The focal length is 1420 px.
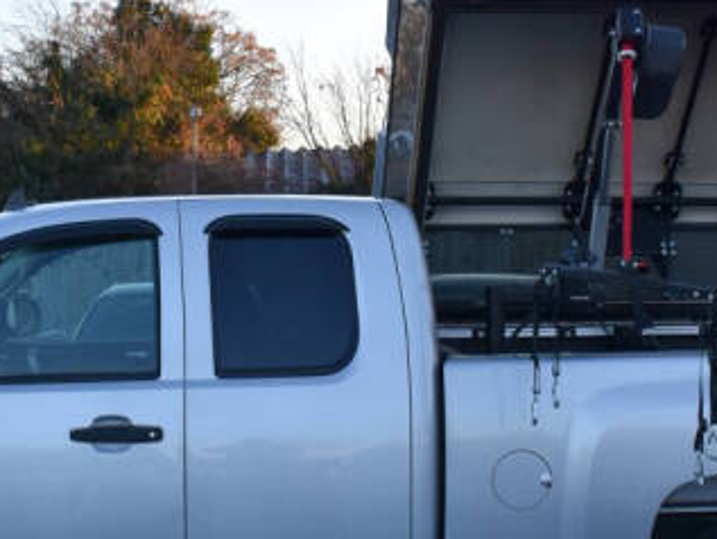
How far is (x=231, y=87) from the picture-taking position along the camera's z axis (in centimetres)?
5517

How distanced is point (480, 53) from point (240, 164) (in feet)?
136

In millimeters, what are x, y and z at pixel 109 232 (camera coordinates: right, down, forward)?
(-883, -132, 4997)

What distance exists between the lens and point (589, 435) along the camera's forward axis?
15.8 feet

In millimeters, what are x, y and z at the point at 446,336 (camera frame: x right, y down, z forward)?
(359, 273, 5894)

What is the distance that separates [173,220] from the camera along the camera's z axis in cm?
500

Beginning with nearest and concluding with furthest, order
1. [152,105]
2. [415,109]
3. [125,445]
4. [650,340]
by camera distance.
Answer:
[125,445]
[650,340]
[415,109]
[152,105]

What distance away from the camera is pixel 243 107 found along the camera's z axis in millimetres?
55034

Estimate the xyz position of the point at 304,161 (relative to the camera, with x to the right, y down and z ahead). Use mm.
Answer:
(-1428, -2805, 37027)

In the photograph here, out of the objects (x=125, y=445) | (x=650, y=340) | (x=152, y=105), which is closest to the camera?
(x=125, y=445)

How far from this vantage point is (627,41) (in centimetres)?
571

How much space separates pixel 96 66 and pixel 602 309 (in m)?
45.8

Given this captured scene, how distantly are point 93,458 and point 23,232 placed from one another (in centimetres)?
87

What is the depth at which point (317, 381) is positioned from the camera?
4.80 metres

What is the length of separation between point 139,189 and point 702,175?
136ft

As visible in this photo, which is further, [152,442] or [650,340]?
[650,340]

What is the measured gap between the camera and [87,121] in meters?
47.4

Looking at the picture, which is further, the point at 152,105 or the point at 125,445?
the point at 152,105

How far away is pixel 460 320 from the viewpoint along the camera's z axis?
615 cm

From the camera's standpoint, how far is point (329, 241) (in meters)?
5.05

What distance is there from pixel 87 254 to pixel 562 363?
1691 mm

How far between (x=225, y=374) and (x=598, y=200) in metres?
2.24

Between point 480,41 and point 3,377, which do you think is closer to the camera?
point 3,377
